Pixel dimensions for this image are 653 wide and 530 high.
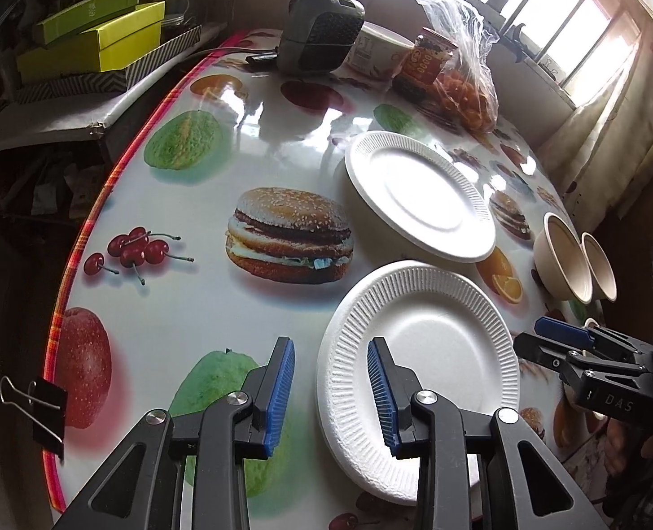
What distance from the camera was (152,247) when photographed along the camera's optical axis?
6.45 inches

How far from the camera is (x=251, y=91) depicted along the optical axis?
0.909 feet

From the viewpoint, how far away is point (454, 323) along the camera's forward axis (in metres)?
0.20

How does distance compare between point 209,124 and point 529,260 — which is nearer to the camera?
point 209,124

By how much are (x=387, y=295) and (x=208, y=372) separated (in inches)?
5.02

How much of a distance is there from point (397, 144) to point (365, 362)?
0.784ft

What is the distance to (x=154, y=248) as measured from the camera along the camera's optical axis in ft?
0.54

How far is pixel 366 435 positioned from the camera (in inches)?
5.68

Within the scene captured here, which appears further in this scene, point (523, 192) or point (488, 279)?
point (523, 192)

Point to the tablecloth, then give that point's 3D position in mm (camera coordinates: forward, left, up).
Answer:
[196, 288], at (162, 83, -15)

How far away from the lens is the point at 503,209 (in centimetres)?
32.2

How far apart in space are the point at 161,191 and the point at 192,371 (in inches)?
5.43

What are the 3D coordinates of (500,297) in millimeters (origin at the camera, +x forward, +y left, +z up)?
(240, -176, -31)

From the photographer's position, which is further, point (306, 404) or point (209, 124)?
point (209, 124)

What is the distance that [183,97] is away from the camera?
0.798ft

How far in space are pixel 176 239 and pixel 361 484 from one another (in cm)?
19.9

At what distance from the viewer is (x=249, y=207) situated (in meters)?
0.20

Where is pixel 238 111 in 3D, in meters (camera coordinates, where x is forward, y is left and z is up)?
(0.252, 0.093, 0.164)
